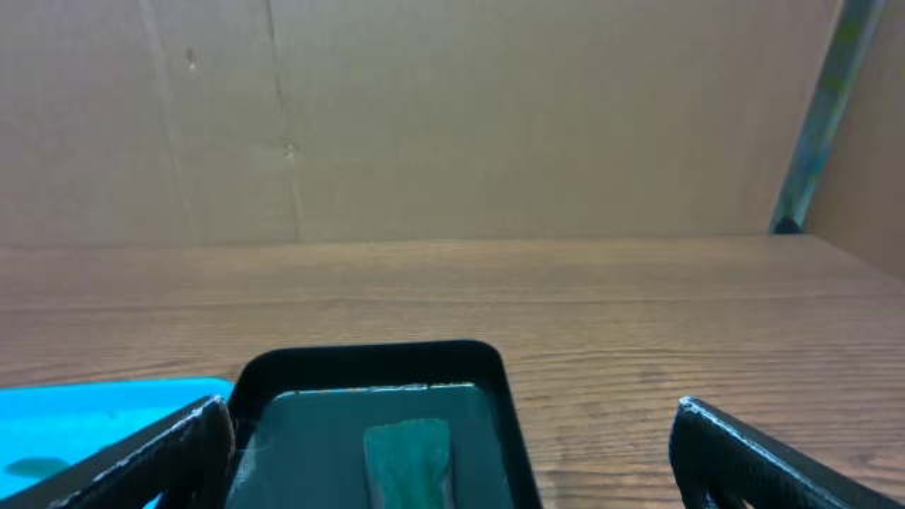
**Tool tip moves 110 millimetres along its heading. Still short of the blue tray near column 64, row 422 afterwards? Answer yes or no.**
yes

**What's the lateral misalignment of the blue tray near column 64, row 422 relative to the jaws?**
left by 282 millimetres

